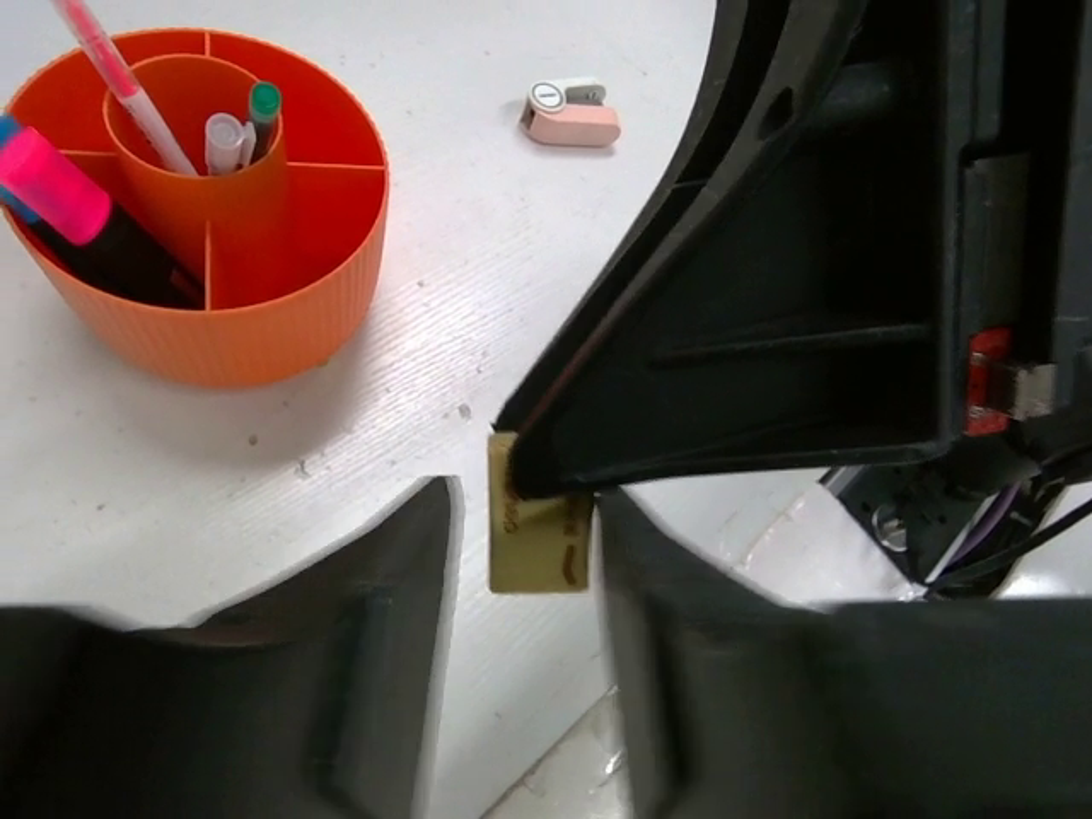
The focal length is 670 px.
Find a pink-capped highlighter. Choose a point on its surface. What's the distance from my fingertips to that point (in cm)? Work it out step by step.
Where the fingertips would meet: pixel (524, 492), depth ≈ 14.9 cm
Pink-capped highlighter: pixel (139, 272), depth ≈ 26.8 cm
Ahead = object depth - fingertip depth = 26.8 - 14.9 = 11.9 cm
Right of the fingertips ≈ -16.1 cm
Down from the fingertips ≈ -7.6 cm
Distance = sqrt(ahead^2 + right^2 + down^2) = sqrt(11.9^2 + (-16.1)^2 + (-7.6)^2) = 21.4 cm
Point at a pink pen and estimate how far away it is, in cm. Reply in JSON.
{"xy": [99, 50], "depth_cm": 23.0}
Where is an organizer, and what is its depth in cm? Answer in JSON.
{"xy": [282, 234], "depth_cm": 29.9}
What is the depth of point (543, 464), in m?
0.129
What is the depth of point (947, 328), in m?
0.111
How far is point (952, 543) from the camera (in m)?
0.420
